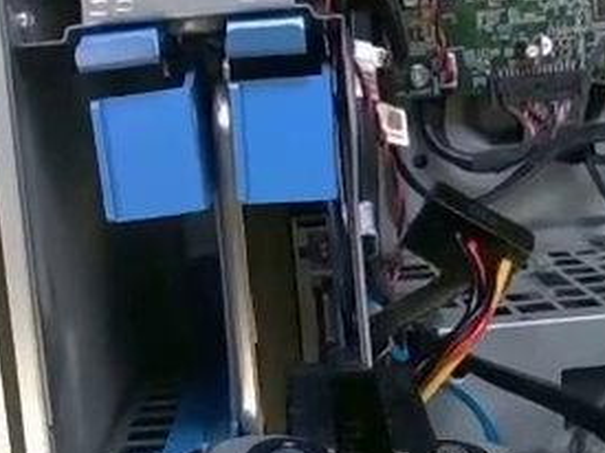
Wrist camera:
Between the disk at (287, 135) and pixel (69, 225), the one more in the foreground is the disk at (287, 135).
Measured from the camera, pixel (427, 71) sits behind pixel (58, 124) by 11.4 cm.
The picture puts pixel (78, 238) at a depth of 22.6 cm.
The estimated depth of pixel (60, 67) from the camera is 18.6 cm.
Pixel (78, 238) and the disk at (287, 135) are 7.5 cm apart.
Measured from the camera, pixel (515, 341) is 24.7 cm away.
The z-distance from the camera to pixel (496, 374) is 23.7 cm.
